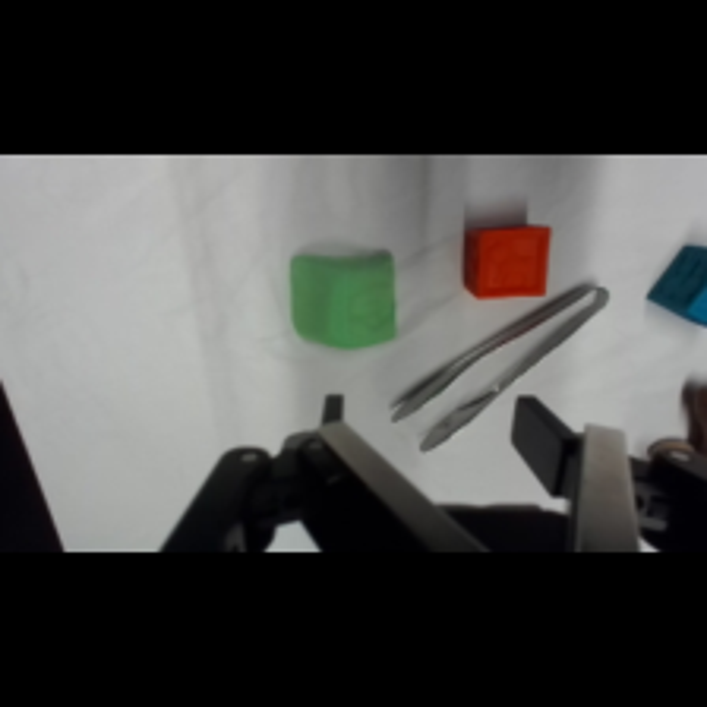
Operator: Please report the distance between the lens and the red cube. If something is missing from the image, reply missing.
Robot: 31.0cm
Operator: Calculate the distance from the point at x=560, y=216 to the blue cube near x=686, y=285. If something is missing from the image, reply missing.
Robot: 12.1cm
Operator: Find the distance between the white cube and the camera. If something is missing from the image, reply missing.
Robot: missing
